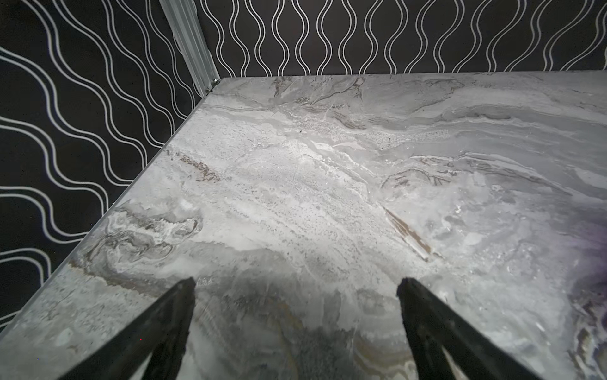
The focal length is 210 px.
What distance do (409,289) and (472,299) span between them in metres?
0.093

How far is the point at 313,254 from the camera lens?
17.2cm

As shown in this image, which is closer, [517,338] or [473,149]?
[517,338]

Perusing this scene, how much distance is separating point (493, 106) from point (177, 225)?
1.313 feet

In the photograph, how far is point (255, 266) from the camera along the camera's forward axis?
16.9 cm

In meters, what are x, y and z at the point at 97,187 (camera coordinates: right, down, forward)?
(-0.256, 0.012, 0.270)

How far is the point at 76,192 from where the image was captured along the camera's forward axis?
0.247 metres

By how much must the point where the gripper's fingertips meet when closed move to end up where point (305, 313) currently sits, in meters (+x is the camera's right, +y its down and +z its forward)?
(0.005, 0.035, 0.051)

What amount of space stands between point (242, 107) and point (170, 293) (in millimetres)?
297

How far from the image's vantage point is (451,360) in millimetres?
68

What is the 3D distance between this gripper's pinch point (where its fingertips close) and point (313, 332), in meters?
0.062

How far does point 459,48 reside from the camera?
362mm

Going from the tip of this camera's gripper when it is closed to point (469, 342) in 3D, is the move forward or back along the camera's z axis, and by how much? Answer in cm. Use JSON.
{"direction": "back", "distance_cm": 3.5}

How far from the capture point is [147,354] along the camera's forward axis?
6.4 cm

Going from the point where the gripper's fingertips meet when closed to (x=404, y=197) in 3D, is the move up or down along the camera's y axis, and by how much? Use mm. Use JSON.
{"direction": "up", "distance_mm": 34}

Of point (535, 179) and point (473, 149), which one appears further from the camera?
point (473, 149)

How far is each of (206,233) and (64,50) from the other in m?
0.250

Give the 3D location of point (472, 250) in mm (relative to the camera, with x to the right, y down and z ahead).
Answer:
(133, 52, 162)

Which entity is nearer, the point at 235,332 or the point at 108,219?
the point at 235,332

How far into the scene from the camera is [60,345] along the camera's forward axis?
0.478 ft

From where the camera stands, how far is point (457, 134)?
249mm

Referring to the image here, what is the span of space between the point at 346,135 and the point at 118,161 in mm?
312

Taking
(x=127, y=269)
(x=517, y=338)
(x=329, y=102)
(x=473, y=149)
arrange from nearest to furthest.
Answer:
(x=517, y=338)
(x=127, y=269)
(x=473, y=149)
(x=329, y=102)

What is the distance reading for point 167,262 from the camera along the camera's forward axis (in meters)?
0.178

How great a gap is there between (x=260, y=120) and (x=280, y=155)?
0.266 ft

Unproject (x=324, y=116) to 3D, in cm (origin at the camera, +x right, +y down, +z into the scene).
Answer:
(3.7, -8.1, 29.8)

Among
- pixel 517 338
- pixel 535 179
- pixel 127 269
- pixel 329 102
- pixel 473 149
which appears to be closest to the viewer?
pixel 517 338
